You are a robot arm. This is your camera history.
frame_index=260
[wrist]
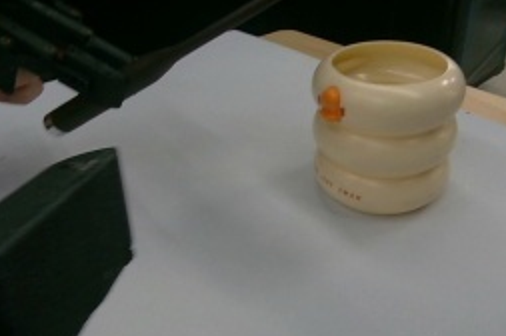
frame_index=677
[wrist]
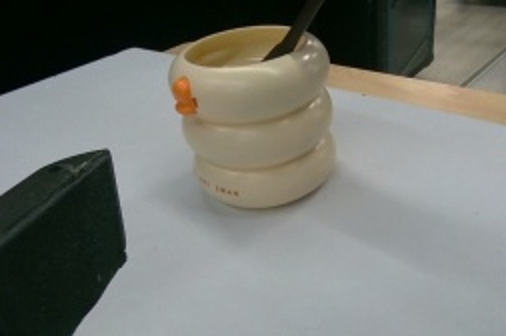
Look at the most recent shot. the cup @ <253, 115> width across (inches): 3.7
